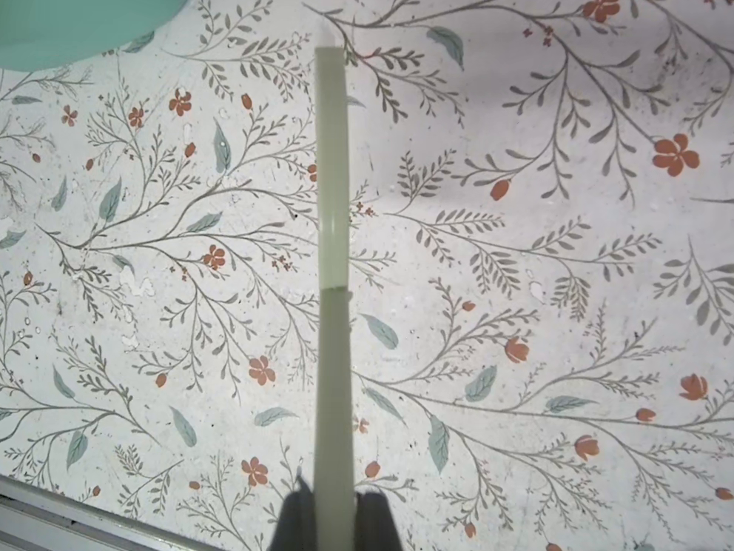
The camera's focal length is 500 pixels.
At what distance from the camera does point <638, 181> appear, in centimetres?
24.7 centimetres or so.

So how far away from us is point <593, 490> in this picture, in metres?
About 0.272 metres from the camera.

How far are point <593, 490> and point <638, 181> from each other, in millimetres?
Roughly 149 millimetres.

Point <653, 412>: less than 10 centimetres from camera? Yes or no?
No

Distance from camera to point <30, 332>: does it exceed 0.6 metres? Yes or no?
No

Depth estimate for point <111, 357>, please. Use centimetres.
The depth is 34.9 centimetres.

